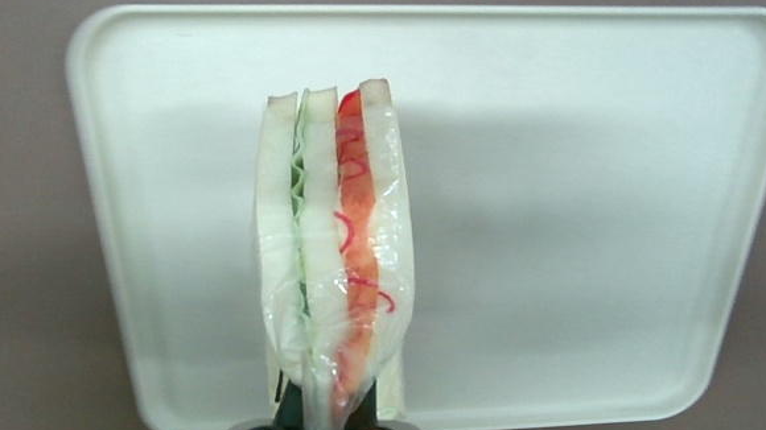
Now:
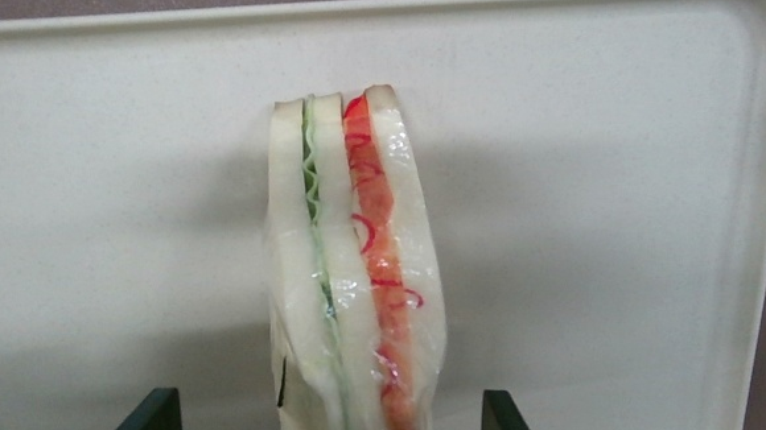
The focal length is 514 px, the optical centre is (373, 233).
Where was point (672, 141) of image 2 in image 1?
[689, 127]
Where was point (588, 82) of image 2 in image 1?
[629, 77]
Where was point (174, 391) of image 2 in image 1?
on the gripper
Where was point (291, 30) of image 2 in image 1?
[416, 23]
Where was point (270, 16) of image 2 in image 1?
[402, 12]
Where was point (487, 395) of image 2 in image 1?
on the gripper
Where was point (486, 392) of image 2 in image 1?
on the gripper
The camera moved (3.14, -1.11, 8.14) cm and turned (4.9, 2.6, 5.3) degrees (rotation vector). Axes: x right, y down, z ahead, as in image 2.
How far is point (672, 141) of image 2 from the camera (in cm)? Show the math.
In image 1: (689, 127)
Lens distortion: small
Without the rotation = (689, 127) rotated by (-4.9, -2.6, -5.3) degrees = (645, 148)
Parallax in x = 645 - 672 = -27 px
Pixels from centre = 645 - 373 = 272 px
Depth = (focal length * move right - pixels from centre * move ahead) / parallax = (514 * 3.14 - 272 * 8.14) / (-27) = (1613.96 - 2214.08) / (-27) = -600.12 / (-27) = 22.2 cm
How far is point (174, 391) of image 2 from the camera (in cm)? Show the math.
In image 1: it moves with the camera, so can't triangulate
Depth by eye ≈ 14.6 cm
